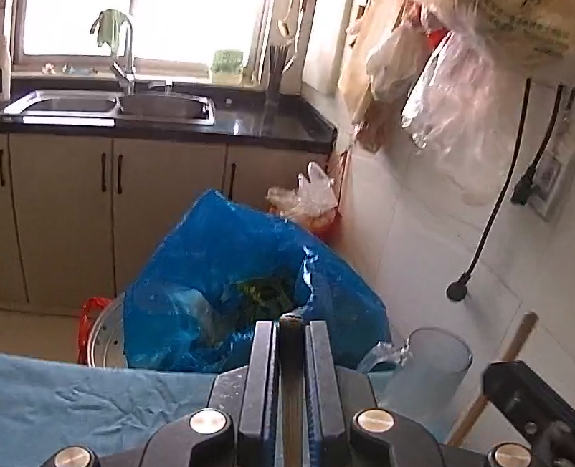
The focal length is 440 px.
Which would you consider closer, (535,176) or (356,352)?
(535,176)

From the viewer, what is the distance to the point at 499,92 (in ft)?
1.865

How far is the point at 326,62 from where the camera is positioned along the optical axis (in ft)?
4.661

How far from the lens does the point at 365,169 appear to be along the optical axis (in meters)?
1.150

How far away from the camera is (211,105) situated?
5.284 ft

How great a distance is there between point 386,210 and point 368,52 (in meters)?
0.369

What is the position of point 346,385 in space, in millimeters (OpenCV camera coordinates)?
(13, 33, 92)

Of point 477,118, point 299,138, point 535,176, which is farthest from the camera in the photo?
point 299,138

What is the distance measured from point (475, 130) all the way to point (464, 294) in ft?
0.878

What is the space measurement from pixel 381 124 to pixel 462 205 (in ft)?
1.125

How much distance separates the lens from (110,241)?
4.694 ft

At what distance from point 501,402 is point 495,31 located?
416 mm

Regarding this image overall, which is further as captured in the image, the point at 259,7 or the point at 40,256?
the point at 259,7

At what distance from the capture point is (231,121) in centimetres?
146.7

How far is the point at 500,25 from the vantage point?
15.96 inches

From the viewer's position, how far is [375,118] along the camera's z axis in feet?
3.200

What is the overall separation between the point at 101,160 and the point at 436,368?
1.199 meters

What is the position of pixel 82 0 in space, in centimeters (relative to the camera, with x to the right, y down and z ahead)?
(-90.2, -101.2, 157.8)

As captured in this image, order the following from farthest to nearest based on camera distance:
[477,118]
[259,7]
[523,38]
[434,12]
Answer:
[259,7], [477,118], [434,12], [523,38]

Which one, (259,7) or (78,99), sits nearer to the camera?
(78,99)

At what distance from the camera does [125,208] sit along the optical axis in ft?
4.545

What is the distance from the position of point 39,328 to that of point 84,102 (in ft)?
2.850

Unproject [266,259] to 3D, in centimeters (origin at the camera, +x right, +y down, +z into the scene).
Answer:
(-4.0, 4.9, 82.5)
